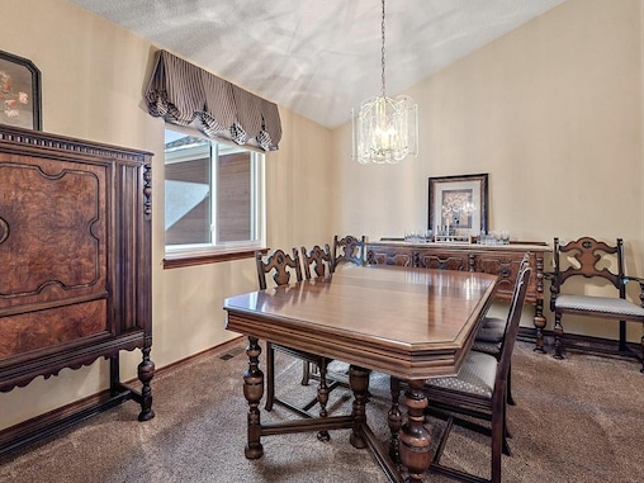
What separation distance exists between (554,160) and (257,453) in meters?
3.83

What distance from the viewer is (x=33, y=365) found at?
1.53m

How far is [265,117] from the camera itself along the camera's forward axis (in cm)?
357

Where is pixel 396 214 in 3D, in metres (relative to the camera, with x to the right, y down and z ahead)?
(0.92, -0.35, 4.50)

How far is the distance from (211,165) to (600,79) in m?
3.84

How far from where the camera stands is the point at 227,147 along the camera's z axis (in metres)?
3.37

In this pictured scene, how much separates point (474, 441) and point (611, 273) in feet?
8.35

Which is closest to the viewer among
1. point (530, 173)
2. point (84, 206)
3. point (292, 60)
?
point (84, 206)

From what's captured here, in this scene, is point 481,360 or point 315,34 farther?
point 315,34

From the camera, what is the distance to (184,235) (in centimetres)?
307

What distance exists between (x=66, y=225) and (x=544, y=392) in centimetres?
322

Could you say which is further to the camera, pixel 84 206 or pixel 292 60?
pixel 292 60

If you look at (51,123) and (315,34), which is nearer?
(51,123)

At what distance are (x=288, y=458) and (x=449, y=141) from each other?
372cm

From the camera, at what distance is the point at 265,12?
2488mm

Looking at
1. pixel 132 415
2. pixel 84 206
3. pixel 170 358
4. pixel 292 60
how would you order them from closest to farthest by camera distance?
pixel 84 206, pixel 132 415, pixel 170 358, pixel 292 60

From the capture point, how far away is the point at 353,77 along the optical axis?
381 cm

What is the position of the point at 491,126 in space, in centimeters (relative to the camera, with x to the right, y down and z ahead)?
(185, -130, 397)

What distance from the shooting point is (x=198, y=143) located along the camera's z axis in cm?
317

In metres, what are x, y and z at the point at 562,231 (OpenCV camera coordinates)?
(2.41, -0.11, 3.73)

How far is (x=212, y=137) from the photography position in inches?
119

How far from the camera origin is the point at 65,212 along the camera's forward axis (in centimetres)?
163

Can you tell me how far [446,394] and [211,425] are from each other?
1331 mm
